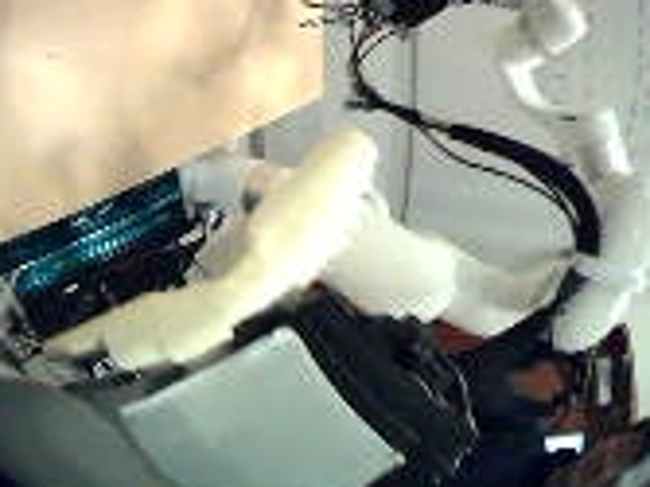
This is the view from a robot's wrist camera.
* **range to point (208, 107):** 41.8 centimetres
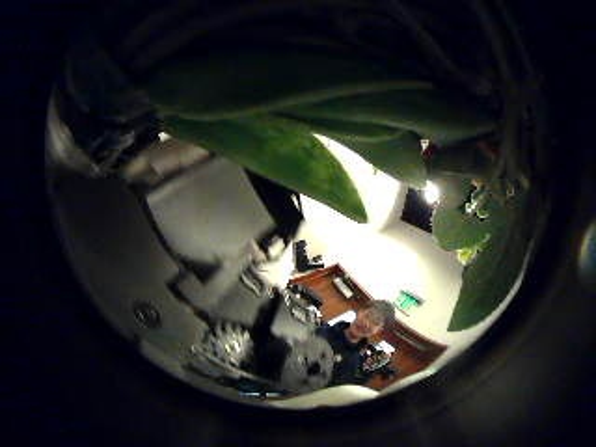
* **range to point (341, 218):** 140.5 centimetres
